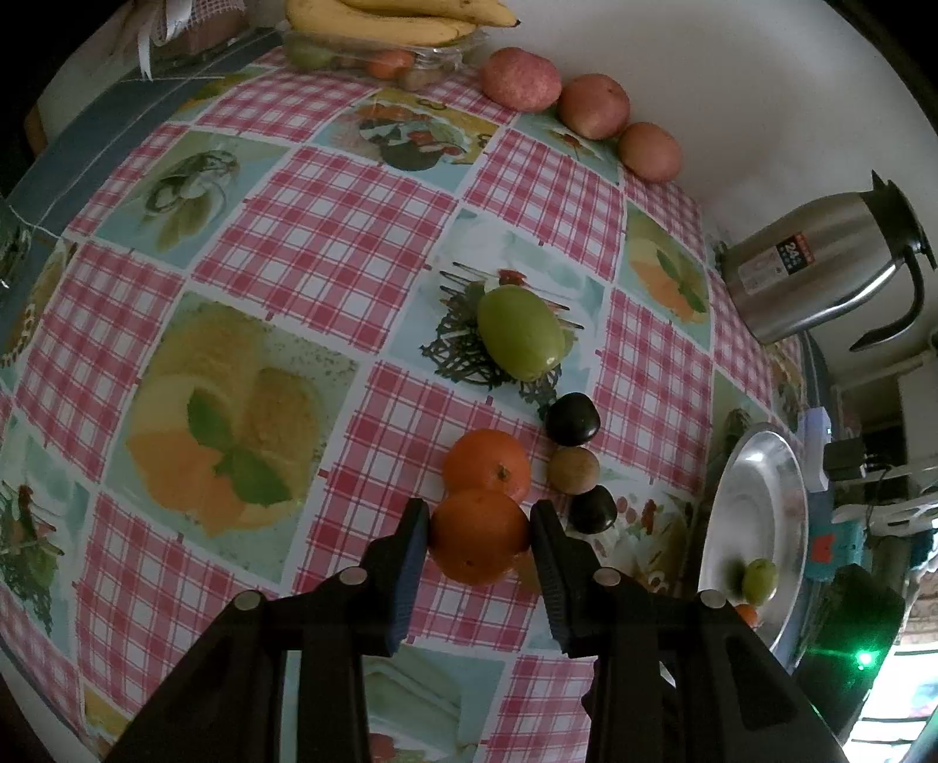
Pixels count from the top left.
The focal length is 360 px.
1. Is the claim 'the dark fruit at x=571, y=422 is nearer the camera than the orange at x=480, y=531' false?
Yes.
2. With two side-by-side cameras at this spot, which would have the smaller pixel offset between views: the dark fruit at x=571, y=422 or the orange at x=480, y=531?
The dark fruit.
